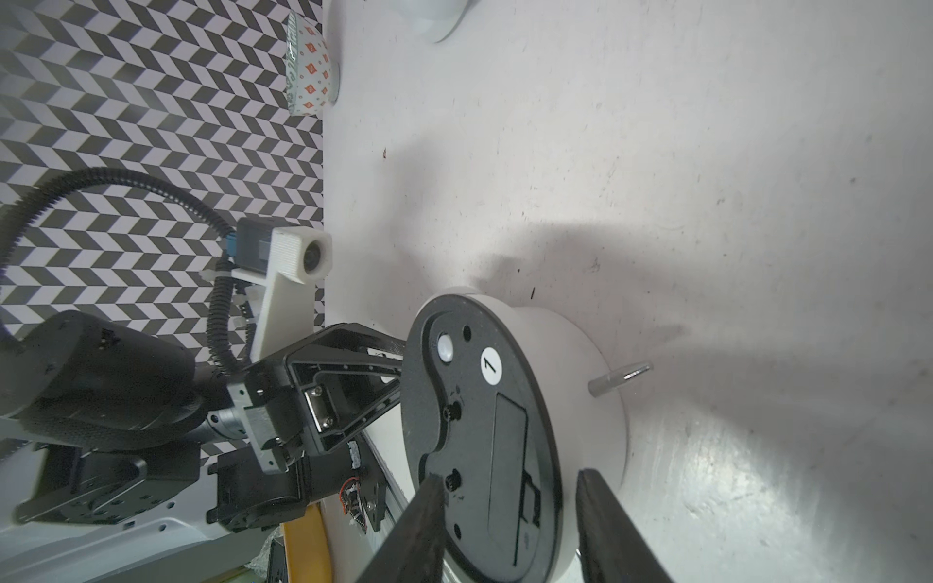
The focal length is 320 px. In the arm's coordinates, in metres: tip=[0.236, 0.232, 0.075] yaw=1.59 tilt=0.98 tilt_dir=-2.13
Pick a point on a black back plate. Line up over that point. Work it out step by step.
Black back plate: at (480, 430)
Going straight down, the gripper lands at: (507, 482)
Offset right in the picture ≈ -0.014 m
Offset up in the picture ≈ 0.011 m
Picture right, in the arm's axes = (cos(yaw), sin(yaw)) = (cos(1.59), sin(1.59)) = (-0.019, 1.000)
Picture up, in the arm's axes = (-sin(yaw), cos(yaw)) = (-1.000, -0.019)
Move = offset right · picture right + offset up · picture up = -0.014 · (-0.019, 1.000) + 0.011 · (-1.000, -0.019) = (-0.011, -0.014) m
Target = tip + move = (0.236, 0.232) + (-0.011, -0.014) = (0.225, 0.218) m
Length of the move = √((-0.011)² + (-0.014)²) = 0.018 m
Already lined up (within 0.02 m)? 0.018 < 0.02, so yes
